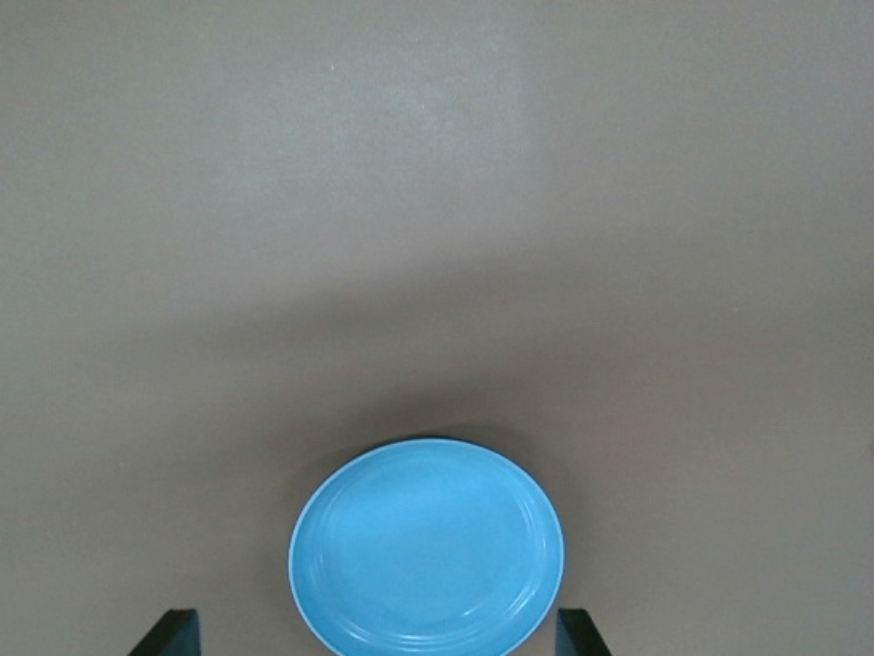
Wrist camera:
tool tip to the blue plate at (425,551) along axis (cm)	29.1
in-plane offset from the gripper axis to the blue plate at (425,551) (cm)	1.5 right, then 8.4 down
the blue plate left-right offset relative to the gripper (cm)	1.5 right
